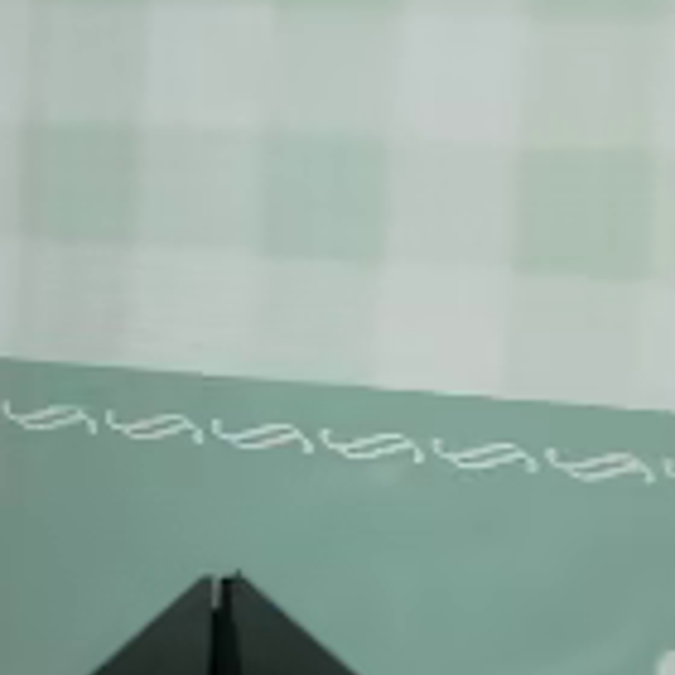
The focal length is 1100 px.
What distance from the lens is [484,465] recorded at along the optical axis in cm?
37.4

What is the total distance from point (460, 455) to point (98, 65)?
0.587 ft

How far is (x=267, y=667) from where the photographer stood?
0.492 ft

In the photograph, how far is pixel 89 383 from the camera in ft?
1.230

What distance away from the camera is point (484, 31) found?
371mm

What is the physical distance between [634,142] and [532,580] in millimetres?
147

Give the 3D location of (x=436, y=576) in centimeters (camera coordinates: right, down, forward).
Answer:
(3.3, 8.0, 37.3)

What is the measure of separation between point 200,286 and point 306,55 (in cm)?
8.4

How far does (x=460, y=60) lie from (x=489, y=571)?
16.9 cm

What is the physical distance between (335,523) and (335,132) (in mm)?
131

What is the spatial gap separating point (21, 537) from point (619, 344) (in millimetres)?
212

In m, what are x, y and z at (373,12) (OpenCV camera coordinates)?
(0.011, -0.106, 0.371)

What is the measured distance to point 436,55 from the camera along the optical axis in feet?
1.219

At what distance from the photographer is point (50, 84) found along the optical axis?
0.372 metres

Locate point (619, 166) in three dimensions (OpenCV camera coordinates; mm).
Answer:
(90, -55, 371)

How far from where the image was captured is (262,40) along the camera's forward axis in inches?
14.63

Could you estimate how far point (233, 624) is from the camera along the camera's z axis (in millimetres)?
168

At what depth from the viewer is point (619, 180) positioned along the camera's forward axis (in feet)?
1.219
